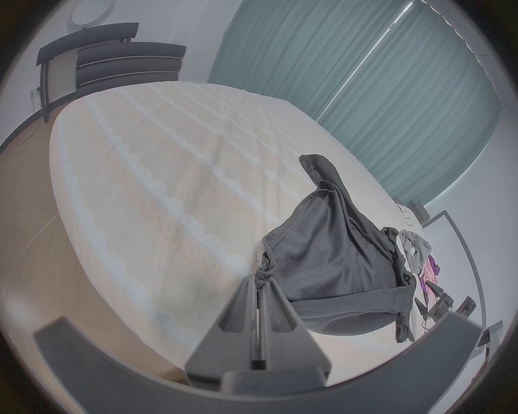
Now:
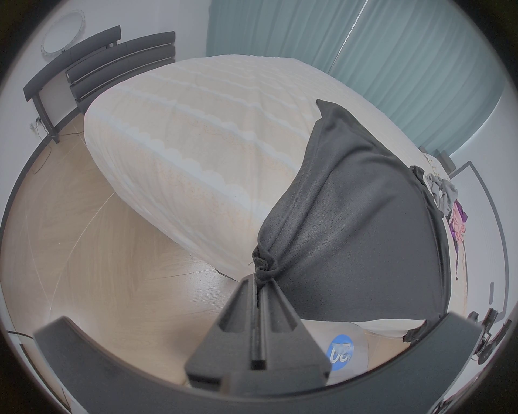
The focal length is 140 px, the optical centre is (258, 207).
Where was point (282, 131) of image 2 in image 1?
[225, 198]
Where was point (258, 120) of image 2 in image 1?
[198, 180]
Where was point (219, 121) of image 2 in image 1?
[148, 177]
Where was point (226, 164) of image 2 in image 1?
[132, 248]
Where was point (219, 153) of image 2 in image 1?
[129, 229]
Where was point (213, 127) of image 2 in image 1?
[136, 187]
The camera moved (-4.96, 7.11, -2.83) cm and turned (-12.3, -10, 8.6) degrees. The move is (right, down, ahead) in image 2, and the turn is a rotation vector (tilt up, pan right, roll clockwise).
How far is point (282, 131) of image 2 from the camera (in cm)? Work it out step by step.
Match in image 1: (225, 198)
Lens distortion: too large to triangulate
Estimated depth ≈ 18.8 cm
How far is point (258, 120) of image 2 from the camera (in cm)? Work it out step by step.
Match in image 1: (198, 180)
Lens distortion: too large to triangulate
Estimated depth ≈ 18.4 cm
